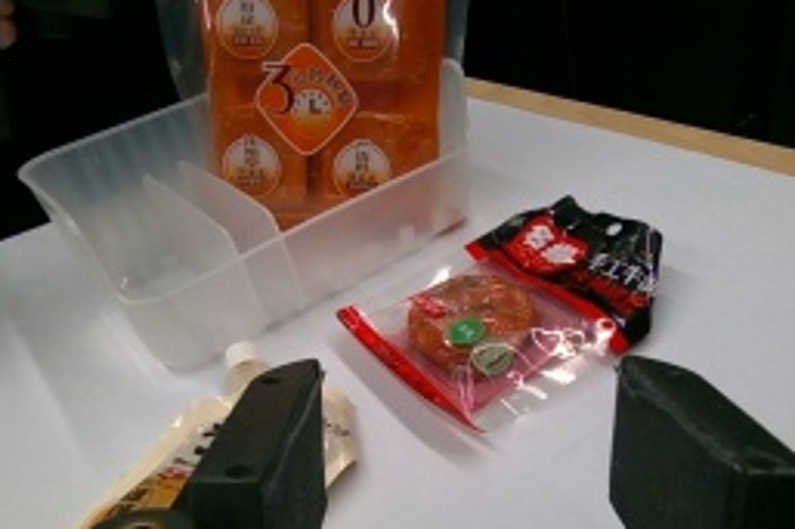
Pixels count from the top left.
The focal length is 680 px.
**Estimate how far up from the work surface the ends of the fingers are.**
The drop is 0.129 metres.

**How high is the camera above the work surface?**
The camera is at 0.205 metres.

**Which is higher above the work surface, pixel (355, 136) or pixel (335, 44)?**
It's pixel (335, 44).

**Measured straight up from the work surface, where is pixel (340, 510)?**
It's 0.000 metres up.

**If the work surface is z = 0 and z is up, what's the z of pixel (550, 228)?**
Its height is 0.020 metres.

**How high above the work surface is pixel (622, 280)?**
Its height is 0.017 metres.

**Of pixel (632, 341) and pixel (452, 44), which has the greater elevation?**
It's pixel (452, 44).

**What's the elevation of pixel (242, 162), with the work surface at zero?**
It's 0.061 metres up.

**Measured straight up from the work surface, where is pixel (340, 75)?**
Its height is 0.097 metres.

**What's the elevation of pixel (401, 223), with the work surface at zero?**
Its height is 0.024 metres.

